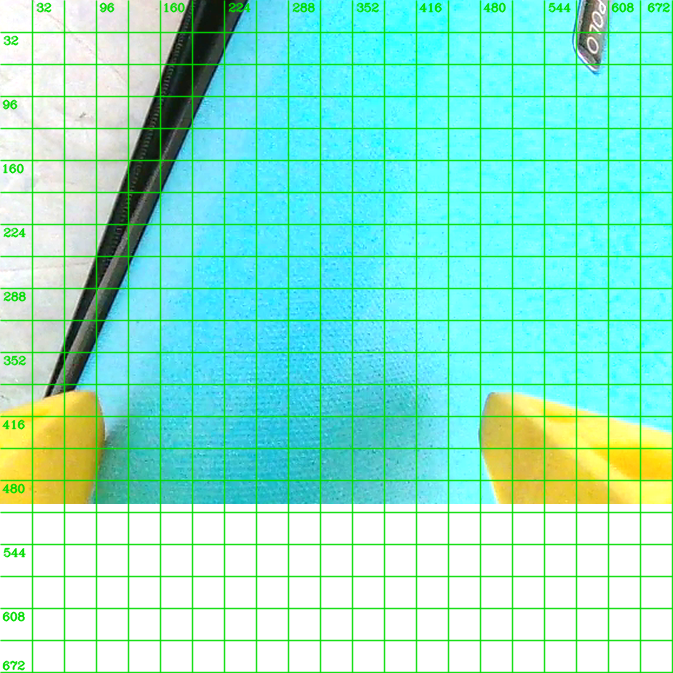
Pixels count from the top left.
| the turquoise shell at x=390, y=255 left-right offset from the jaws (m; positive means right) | 0.024 |
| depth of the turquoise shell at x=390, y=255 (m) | 0.112 |
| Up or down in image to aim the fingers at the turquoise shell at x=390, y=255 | up |
